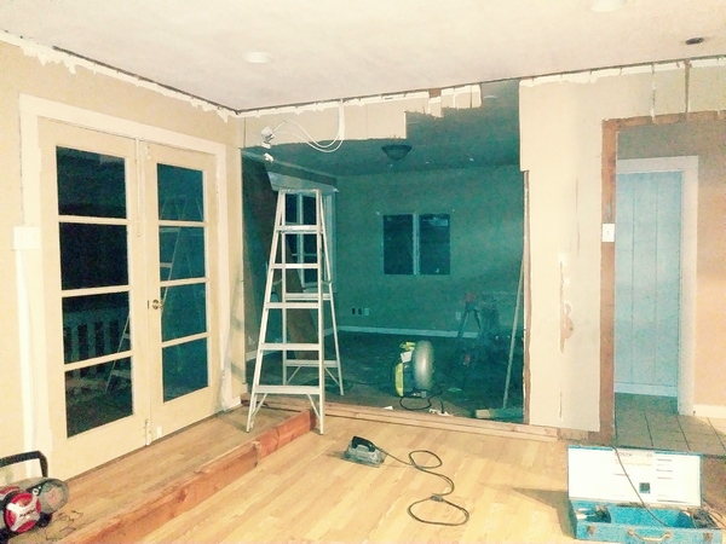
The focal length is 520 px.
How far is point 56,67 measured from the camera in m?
2.88

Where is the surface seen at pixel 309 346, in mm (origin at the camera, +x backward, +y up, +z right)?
(-3809, -540, -391)

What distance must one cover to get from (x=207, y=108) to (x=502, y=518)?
11.1 feet

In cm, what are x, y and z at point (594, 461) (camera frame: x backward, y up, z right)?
(-257, -93, 114)

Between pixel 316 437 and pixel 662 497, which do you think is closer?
pixel 662 497

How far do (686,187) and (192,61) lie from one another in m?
3.77

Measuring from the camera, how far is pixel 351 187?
8.17 meters

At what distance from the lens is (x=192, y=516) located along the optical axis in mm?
2633

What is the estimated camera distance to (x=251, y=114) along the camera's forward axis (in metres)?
4.25

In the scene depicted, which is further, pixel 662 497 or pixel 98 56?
pixel 98 56

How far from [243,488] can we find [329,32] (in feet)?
8.22

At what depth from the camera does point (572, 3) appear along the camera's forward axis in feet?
7.83

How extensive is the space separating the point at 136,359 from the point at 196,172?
4.81 feet

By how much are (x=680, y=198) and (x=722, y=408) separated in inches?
66.3

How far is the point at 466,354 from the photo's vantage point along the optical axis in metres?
4.96

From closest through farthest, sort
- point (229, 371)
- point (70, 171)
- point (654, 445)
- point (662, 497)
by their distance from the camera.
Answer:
point (662, 497) < point (70, 171) < point (654, 445) < point (229, 371)

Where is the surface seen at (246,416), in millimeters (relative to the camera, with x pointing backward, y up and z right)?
(-4070, -1122, -906)

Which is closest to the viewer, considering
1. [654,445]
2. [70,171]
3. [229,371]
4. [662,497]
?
[662,497]

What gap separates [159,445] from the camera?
346cm

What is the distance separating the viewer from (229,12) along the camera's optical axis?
244 centimetres

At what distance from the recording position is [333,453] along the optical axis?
11.2 ft

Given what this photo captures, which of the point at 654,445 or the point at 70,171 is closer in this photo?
the point at 70,171

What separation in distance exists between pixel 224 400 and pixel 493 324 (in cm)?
273
